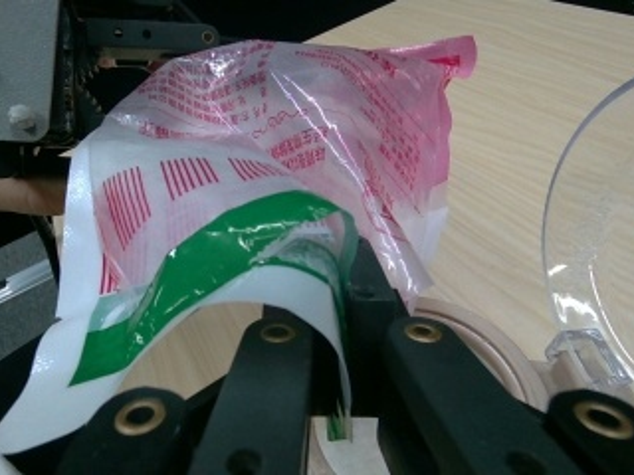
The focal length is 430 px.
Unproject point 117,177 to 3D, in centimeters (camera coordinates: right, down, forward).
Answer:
(-4.7, -1.4, 9.8)

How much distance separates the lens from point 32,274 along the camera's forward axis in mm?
1212

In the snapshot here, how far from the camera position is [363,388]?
81 mm

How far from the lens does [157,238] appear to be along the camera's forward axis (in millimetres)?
90

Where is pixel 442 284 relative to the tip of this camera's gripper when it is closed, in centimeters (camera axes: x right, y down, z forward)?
(7.6, 2.2, 15.9)

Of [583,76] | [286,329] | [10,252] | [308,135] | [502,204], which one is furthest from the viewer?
[10,252]

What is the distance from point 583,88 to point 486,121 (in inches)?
3.57

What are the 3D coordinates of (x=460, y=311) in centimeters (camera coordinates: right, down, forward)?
(4.6, 2.4, 14.1)

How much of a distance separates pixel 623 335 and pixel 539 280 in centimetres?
4.8

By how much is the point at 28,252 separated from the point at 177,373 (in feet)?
4.315

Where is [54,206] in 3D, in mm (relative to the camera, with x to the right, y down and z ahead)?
(-108, -13, 169)

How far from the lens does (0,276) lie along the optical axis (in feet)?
4.046

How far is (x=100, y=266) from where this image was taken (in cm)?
9.8

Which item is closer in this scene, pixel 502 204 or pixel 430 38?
pixel 502 204

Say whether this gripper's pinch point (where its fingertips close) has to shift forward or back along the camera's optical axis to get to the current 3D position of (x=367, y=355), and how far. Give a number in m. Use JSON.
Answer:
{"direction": "back", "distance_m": 0.032}

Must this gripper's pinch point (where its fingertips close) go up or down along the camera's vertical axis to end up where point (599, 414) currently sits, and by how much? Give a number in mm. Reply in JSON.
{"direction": "down", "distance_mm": 18}

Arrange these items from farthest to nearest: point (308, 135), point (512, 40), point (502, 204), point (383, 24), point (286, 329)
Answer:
1. point (383, 24)
2. point (512, 40)
3. point (502, 204)
4. point (308, 135)
5. point (286, 329)

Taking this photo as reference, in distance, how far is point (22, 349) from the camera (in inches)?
16.76

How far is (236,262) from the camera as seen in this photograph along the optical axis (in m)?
0.086

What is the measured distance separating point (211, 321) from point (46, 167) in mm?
155

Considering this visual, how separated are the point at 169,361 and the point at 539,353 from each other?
21.3 cm

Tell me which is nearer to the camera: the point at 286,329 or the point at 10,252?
the point at 286,329

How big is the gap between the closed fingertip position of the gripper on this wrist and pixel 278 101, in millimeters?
64

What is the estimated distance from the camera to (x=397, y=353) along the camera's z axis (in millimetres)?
71

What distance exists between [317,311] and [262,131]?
3.10 inches

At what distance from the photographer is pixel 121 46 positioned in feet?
0.512
